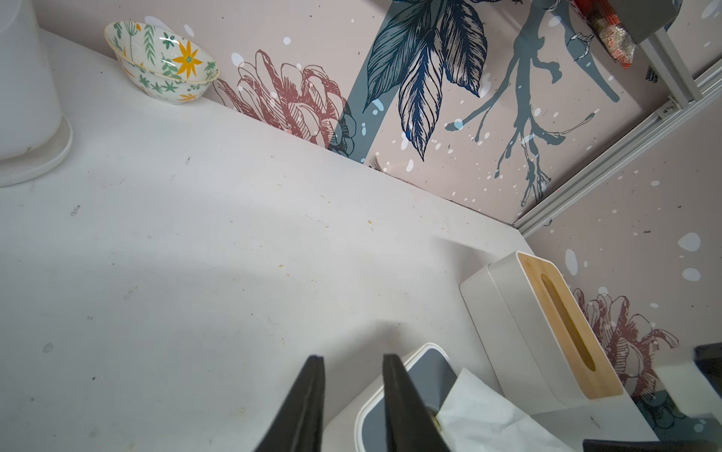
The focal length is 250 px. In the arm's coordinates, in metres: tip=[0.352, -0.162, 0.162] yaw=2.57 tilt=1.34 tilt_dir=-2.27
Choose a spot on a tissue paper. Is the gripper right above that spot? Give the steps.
Tissue paper: at (482, 422)
Where the gripper would land: (254, 440)
Gap right in the image: about 0.154 m
Gap up in the image: about 0.011 m
Image right, in the arm's axes = (cos(yaw), sin(yaw)) = (cos(2.57), sin(2.57)) = (-0.841, 0.541)
Image up, in the arm's axes = (-sin(yaw), cos(yaw)) = (-0.541, -0.841)
Move = gap right * image right + gap up * image up = 0.154 * (-0.841, 0.541) + 0.011 * (-0.541, -0.841) = (-0.135, 0.074) m
Goal = tip + move = (0.352, -0.162) + (-0.135, 0.074) = (0.217, -0.088) m
Distance to move = sqrt((-0.135)^2 + 0.074^2) = 0.154 m
Lined up (within 0.02 m)? 0.154 >= 0.02, so no
